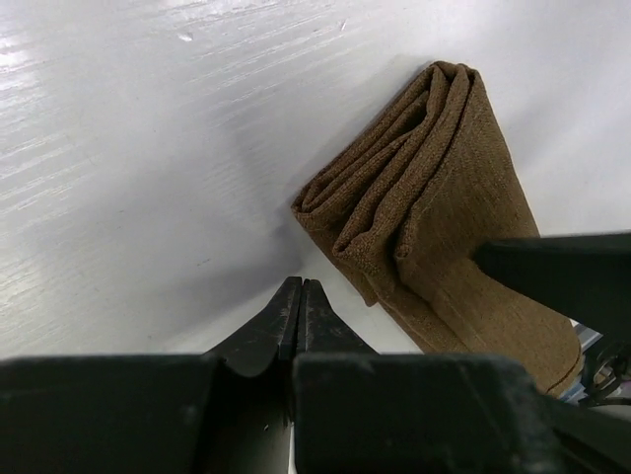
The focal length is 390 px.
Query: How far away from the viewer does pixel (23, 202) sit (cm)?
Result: 10.7 centimeters
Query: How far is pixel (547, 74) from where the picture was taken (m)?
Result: 0.186 meters
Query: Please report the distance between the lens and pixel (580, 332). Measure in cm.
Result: 33.5 centimeters
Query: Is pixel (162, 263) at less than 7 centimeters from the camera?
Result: No
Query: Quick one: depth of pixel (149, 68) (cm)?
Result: 10.8 centimeters
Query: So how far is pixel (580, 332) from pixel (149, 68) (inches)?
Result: 15.0 inches
